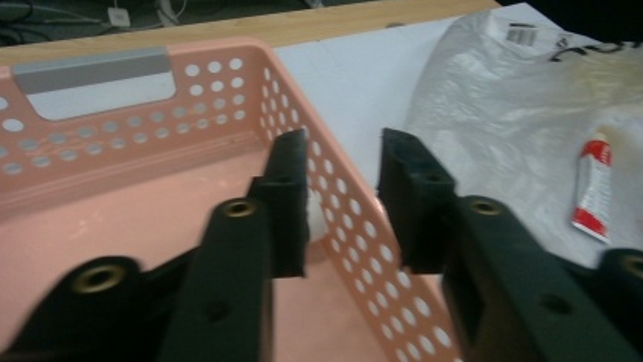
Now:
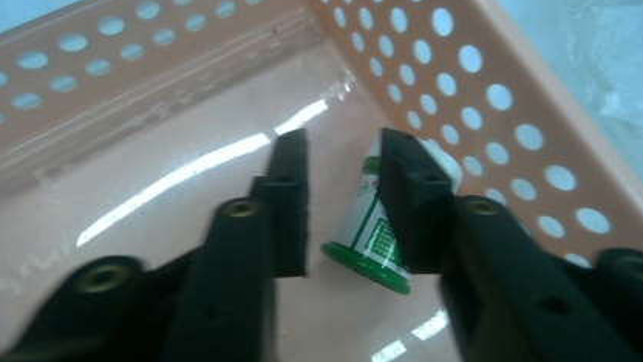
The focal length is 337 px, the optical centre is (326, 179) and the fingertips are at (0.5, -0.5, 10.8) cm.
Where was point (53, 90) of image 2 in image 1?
[60, 157]
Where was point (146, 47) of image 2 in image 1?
[148, 137]
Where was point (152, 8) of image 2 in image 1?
[159, 116]
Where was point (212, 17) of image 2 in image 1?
[193, 127]
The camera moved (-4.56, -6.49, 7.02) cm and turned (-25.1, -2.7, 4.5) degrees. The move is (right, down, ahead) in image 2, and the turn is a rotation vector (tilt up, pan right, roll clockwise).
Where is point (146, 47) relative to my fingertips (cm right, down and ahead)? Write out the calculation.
Match in image 1: (148, 137)
Lens distortion: small
Corrected for the turn = (148, 137) rotated by (25.1, 2.7, -4.5) degrees = (133, -13)
Parallax in y = -13 - 47 = -60 px
Pixels from centre = -13 - 179 = -192 px
Depth = (focal length * move down - pixels from centre * move ahead) / parallax = (337 * (-6.49) - (-192) * 7.02) / (-60) = (-2187.13 - (-1347.84)) / (-60) = -839.29 / (-60) = 14.0 cm
Right of the camera: about -7.6 cm
Down from the camera: about -5.6 cm
Offset = (right, down, depth) - fingertips = (-7.6, -5.6, 14.0) - (0.5, -0.5, 10.8) = (-8.1, -5.1, 3.2) cm
Between the fingers? no
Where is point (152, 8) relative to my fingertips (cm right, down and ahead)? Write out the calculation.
Match in image 1: (159, 116)
Lens distortion: small
Corrected for the turn = (159, 116) rotated by (25.1, 2.7, -4.5) degrees = (137, -42)
Parallax in y = -42 - 8 = -50 px
Pixels from centre = -42 - 179 = -221 px
Depth = (focal length * move down - pixels from centre * move ahead) / parallax = (337 * (-6.49) - (-221) * 7.02) / (-50) = (-2187.13 - (-1551.42)) / (-50) = -635.71 / (-50) = 12.7 cm
Right of the camera = (x - centre x) * depth / focal length = (152 - 326) * 12.7 / 337 = -6.6 cm
Down from the camera = (y - centre y) * depth / focal length = (8 - 179) * 12.7 / 337 = -6.4 cm
Offset = (right, down, depth) - fingertips = (-6.6, -6.4, 12.7) - (0.5, -0.5, 10.8) = (-7.1, -5.9, 1.9) cm
Between the fingers? no
